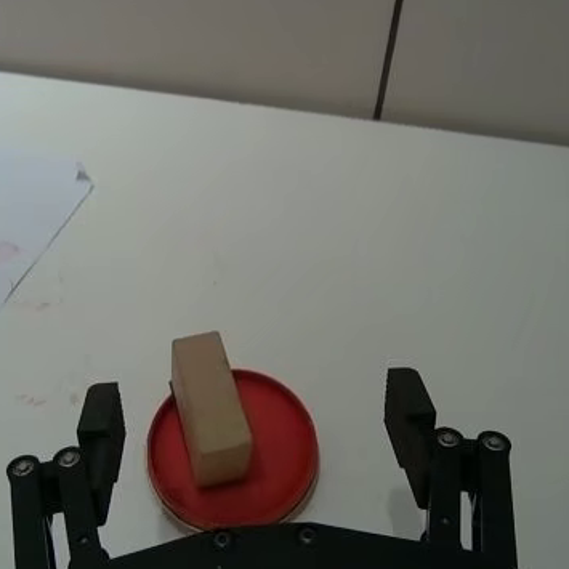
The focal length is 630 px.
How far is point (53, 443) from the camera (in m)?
0.24
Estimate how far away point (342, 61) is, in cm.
38.4
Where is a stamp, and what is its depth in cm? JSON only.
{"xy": [209, 411], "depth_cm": 21.1}
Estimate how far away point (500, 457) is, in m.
0.14
